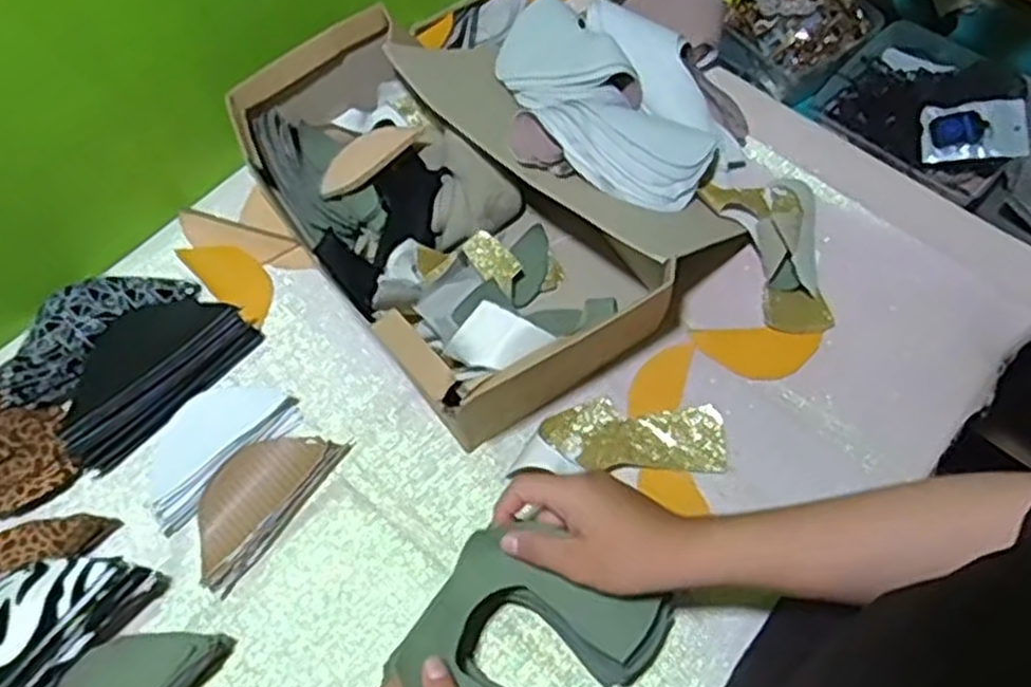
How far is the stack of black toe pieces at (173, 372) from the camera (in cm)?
61.7
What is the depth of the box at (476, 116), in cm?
66.2
